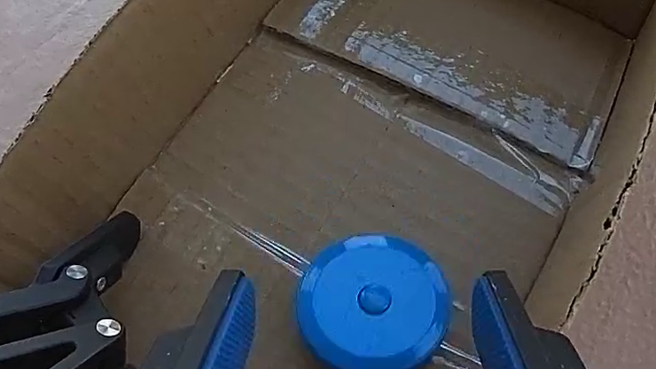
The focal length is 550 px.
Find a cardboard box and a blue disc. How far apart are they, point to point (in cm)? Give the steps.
Cardboard box: pixel (420, 41), depth ≈ 23.1 cm
Blue disc: pixel (370, 301), depth ≈ 16.1 cm
Difference across the image ≈ 9.4 cm
Depth difference = 23.1 - 16.1 = 7.0 cm
Distance = √(difference across the image² + depth difference²) = √(9.4² + 7.0²) = 11.7 cm
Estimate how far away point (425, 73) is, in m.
0.22
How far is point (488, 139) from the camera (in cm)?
20.9
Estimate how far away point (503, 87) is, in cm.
21.7
